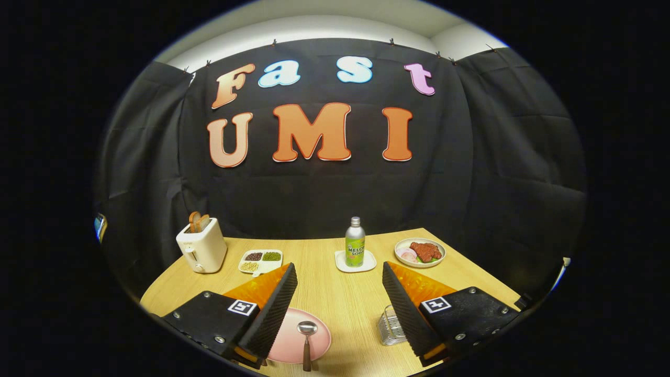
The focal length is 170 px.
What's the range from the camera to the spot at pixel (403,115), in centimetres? 68.2 cm
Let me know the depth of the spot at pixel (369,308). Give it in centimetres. 32.0 cm
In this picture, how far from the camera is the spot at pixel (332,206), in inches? 30.2 in
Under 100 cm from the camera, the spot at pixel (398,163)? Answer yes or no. yes
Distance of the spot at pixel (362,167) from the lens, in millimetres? 735 mm
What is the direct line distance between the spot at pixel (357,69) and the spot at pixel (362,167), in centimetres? 57.7 cm
